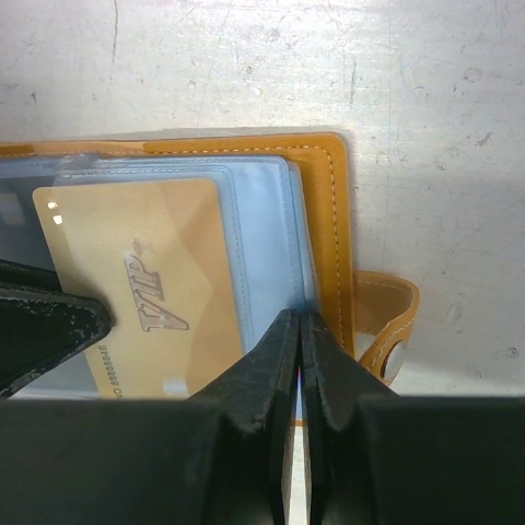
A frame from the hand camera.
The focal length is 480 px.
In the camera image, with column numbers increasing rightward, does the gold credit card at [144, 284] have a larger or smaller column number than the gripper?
Smaller
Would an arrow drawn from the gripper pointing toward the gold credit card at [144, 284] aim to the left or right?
Left
